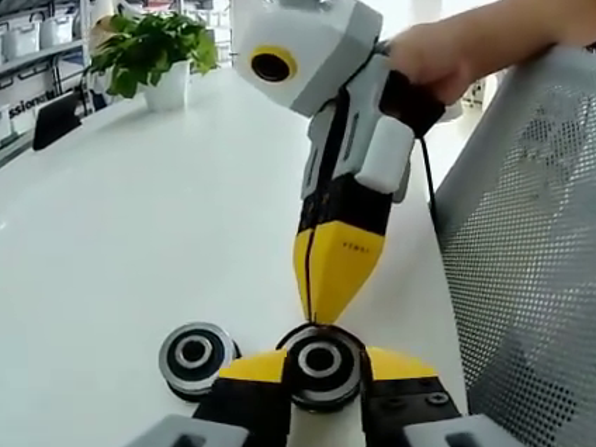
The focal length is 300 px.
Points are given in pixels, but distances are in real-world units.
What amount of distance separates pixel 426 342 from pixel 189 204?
0.25 m

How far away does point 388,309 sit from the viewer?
0.17m

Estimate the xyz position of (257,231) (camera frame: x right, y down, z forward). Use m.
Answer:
(-0.034, 0.007, 0.249)

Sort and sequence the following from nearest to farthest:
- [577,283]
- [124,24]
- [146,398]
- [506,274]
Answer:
1. [577,283]
2. [146,398]
3. [506,274]
4. [124,24]

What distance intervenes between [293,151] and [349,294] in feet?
0.95

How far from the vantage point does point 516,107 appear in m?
0.18

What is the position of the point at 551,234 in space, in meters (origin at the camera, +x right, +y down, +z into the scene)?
(0.152, 0.008, 0.131)

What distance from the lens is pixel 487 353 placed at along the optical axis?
5.73 inches

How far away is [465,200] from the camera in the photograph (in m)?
0.22

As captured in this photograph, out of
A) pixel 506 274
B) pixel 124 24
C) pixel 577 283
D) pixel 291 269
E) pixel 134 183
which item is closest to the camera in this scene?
pixel 577 283

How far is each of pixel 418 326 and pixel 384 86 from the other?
0.444 ft

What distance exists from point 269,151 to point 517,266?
330mm

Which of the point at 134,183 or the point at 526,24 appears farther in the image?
the point at 134,183

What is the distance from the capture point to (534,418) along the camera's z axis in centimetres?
9.4

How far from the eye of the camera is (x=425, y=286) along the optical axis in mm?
184

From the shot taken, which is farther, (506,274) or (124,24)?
(124,24)

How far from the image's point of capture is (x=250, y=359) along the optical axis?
0.346 feet

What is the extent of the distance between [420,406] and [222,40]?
200.23 inches

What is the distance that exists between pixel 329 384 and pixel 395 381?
4.2cm

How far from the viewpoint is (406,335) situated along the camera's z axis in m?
0.15

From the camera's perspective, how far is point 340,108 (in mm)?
161

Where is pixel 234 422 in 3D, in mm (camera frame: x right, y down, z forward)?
(-19, 52, 65)

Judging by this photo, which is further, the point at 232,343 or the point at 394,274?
the point at 394,274
